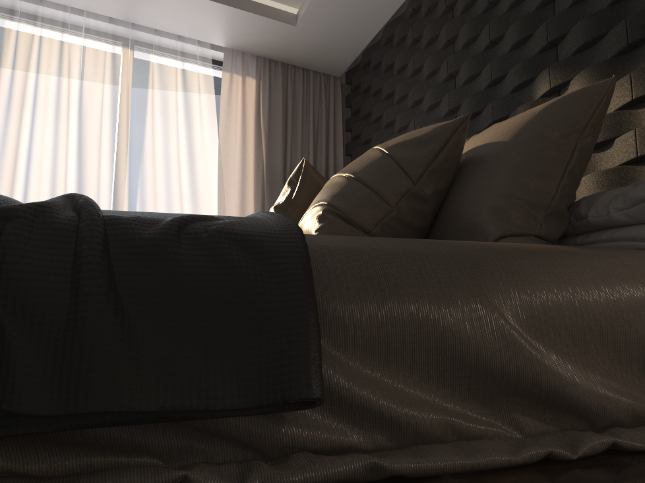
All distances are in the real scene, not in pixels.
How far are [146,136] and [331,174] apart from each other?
1.37m

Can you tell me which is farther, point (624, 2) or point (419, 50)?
point (419, 50)

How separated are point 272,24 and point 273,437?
12.3 ft

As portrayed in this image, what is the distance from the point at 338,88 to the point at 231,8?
1.21 meters

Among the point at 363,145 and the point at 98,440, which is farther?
the point at 363,145

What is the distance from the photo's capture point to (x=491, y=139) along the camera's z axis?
153 cm

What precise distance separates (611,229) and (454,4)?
7.05 feet

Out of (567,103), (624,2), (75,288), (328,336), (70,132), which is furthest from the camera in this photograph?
(70,132)

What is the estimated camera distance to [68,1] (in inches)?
151

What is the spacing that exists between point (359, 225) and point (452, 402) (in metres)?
0.77

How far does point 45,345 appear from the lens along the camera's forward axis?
0.61 m

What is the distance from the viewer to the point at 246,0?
385 centimetres

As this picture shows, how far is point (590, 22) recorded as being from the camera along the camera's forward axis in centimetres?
204

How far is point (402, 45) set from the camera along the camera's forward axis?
3.72 metres

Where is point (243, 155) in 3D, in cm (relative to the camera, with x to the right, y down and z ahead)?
(-56, -63, 430)

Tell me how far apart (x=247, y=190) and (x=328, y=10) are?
1.35 metres

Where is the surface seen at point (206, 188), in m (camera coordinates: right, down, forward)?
(-0.80, -0.37, 4.17)

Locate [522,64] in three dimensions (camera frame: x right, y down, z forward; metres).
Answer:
(0.86, -0.77, 2.43)

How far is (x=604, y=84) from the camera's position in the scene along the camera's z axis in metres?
1.43

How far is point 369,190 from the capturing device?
1539 mm

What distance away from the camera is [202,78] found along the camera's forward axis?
14.1 feet

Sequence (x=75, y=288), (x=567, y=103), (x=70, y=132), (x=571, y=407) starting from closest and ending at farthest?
1. (x=75, y=288)
2. (x=571, y=407)
3. (x=567, y=103)
4. (x=70, y=132)

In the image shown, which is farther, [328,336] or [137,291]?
[328,336]
